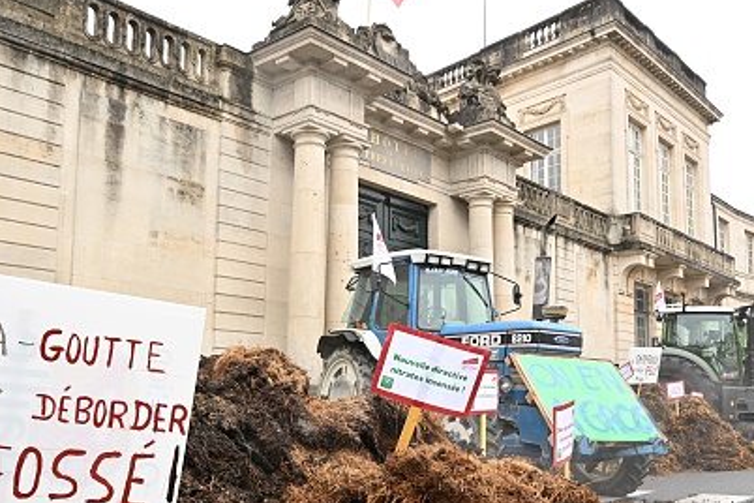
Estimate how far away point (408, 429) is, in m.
4.086
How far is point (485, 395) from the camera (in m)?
6.344
